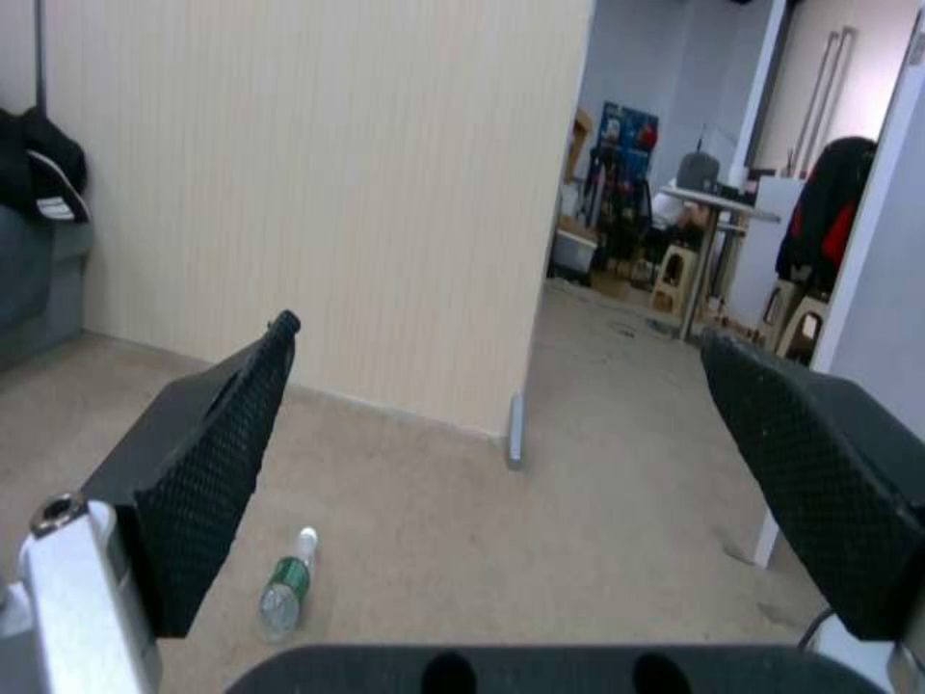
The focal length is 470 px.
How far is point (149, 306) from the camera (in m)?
1.271
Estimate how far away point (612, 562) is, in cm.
99.9
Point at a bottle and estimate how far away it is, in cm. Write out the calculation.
Position in the image: (290, 581)
Opposite edges: (271, 577), (308, 591)
Size in pixels = √((308 − 271)² + (591 − 577)²) = 40 px
Actual size ≈ 5.7 cm
Depth = focal length × actual size ÷ size in pixels = 470 × 5.7 ÷ 40 = 67.0 cm
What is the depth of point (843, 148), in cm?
268.3
